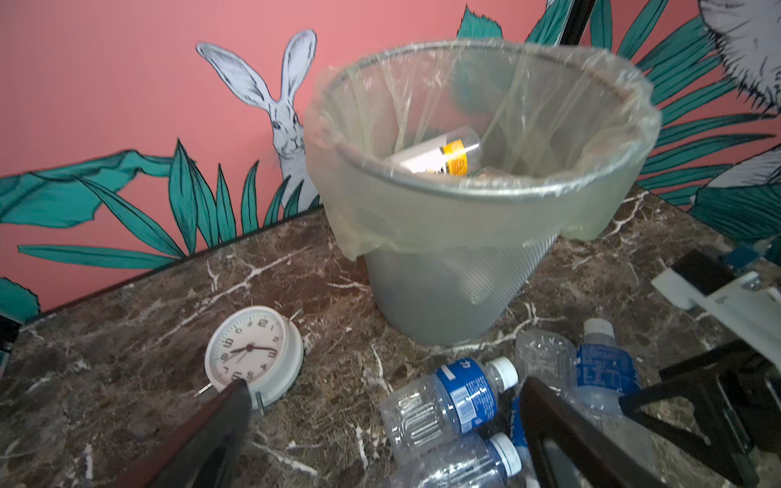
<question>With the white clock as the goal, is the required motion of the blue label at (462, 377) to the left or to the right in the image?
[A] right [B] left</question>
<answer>[B] left</answer>
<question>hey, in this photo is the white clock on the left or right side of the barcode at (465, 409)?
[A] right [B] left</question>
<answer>[B] left</answer>
